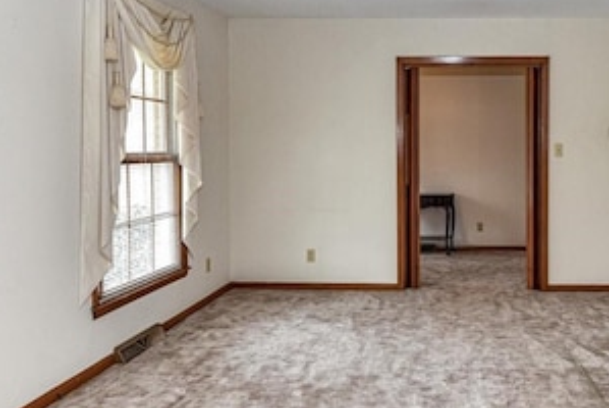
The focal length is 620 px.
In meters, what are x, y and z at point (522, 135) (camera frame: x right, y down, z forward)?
(2.76, -0.86, 7.52)

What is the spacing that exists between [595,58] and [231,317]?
11.9 ft

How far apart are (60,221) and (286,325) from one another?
182cm

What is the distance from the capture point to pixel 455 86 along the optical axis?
760 cm

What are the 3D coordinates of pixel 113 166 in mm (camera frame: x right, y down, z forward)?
(-1002, -214, 3540)

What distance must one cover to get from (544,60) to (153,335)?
3.70 metres

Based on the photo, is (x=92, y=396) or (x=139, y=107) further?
(x=139, y=107)

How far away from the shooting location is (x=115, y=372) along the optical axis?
370 centimetres

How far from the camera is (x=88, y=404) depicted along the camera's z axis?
3.27 metres

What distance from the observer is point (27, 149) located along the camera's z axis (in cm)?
307

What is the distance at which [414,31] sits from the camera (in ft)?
17.1

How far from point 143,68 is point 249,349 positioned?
1899 millimetres

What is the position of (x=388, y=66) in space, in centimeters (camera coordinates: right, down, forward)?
(74, -120, 529)

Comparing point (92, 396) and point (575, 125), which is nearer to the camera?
point (92, 396)

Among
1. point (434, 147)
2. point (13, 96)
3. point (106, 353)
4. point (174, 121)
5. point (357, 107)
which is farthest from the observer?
point (434, 147)

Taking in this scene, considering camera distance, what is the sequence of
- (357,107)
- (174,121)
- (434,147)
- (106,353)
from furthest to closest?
(434,147), (357,107), (174,121), (106,353)

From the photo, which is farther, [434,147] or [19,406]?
[434,147]

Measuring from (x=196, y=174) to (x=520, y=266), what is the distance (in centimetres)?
368

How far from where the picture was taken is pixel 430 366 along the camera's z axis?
3.57 m

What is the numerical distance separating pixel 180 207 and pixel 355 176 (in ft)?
5.19

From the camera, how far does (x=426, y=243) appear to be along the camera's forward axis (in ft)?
25.4

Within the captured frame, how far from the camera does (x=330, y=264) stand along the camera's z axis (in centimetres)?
558

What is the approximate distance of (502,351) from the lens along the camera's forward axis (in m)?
3.74
